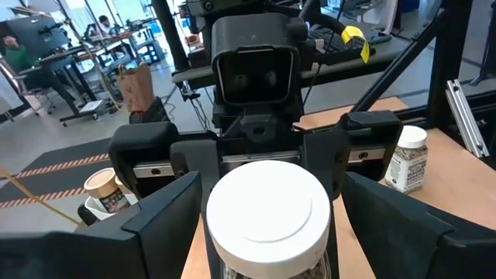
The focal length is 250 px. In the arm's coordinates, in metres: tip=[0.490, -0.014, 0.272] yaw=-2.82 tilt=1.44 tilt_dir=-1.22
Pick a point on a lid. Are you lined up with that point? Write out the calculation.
Lid: pixel (269, 205)
Where the gripper would land if lowered straight down: (273, 185)
Error right in the image ≈ -0.002 m
Error up in the image ≈ -0.021 m
Image right, in the arm's axes = (cos(yaw), sin(yaw)) = (cos(-2.82), sin(-2.82)) = (-0.949, -0.316)
Image up, in the arm's axes = (-sin(yaw), cos(yaw)) = (0.316, -0.949)
Move = error right · image right + error up · image up = -0.002 · (-0.949, -0.316) + (-0.021) · (0.316, -0.949) = (-0.005, 0.021) m
New position = tip + move = (0.490, -0.014) + (-0.005, 0.021) = (0.485, 0.007) m
Distance to move = √((-0.005)² + 0.021²) = 0.022 m
Lined up (within 0.02 m)? 0.022 ≥ 0.02, so no
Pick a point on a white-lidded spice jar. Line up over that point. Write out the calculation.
White-lidded spice jar: pixel (102, 188)
Where the gripper would land if lowered straight down: (273, 185)
Error right in the image ≈ -0.315 m
Error up in the image ≈ 0.265 m
Image right, in the arm's axes = (cos(yaw), sin(yaw)) = (cos(-2.82), sin(-2.82)) = (-0.949, -0.316)
Image up, in the arm's axes = (-sin(yaw), cos(yaw)) = (0.316, -0.949)
Move = error right · image right + error up · image up = -0.315 · (-0.949, -0.316) + 0.265 · (0.316, -0.949) = (0.383, -0.152) m
New position = tip + move = (0.490, -0.014) + (0.383, -0.152) = (0.873, -0.166) m
Distance to move = √(0.383² + (-0.152)²) = 0.412 m
Already lined up (within 0.02 m)? 0.412 ≥ 0.02, so no
